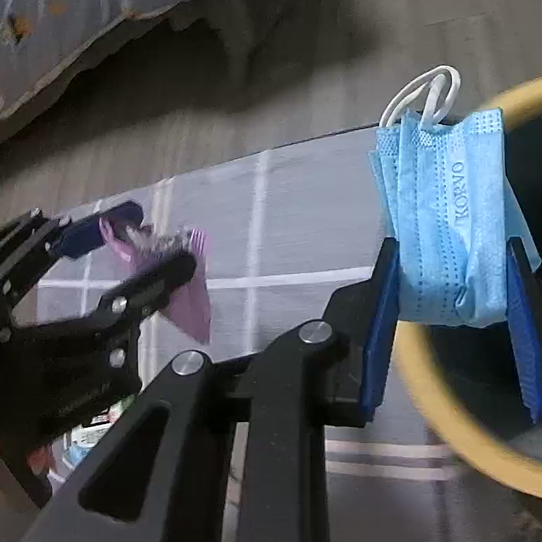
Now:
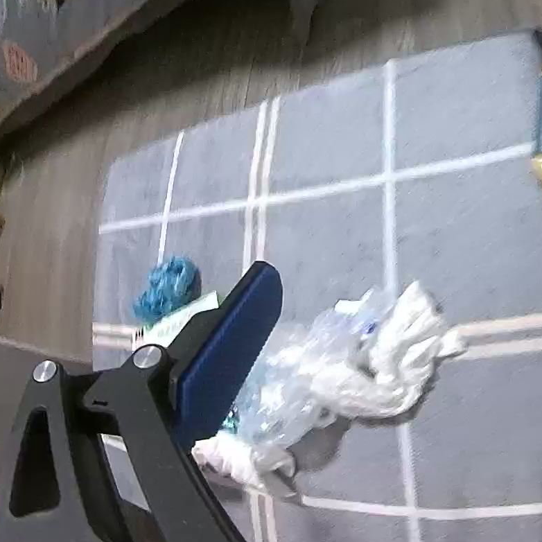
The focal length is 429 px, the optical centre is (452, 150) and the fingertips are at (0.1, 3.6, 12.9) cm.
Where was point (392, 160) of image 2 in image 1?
[257, 264]
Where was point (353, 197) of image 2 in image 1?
[221, 298]
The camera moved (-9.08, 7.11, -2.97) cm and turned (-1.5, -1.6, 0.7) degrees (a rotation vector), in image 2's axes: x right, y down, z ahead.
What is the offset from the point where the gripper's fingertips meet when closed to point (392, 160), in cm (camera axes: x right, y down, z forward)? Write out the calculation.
Same point in image 1: (257, 264)
Lens distortion: too large to triangulate
Estimated depth ≈ 32.2 cm
Right of the camera = (x − centre x) × depth / focal length = (392 − 452) × 32.2 / 429 = -4.5 cm
Down from the camera = (y − centre y) × depth / focal length = (160 − 150) × 32.2 / 429 = 0.8 cm
Offset = (right, down, depth) − fingertips = (-4.5, 0.8, 32.2) − (0.1, 3.6, 12.9) = (-4.6, -2.8, 19.3) cm
Would closing now pinch that exact spot? no
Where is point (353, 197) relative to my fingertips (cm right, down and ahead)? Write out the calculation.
Same point in image 1: (221, 298)
Lens distortion: too large to triangulate
Estimated depth ≈ 31.7 cm
Right of the camera ≈ -7.5 cm
Down from the camera ≈ 3.5 cm
Offset = (right, down, depth) − fingertips = (-7.5, 3.5, 31.7) − (0.1, 3.6, 12.9) = (-7.6, -0.1, 18.8) cm
Would closing now pinch that exact spot? no
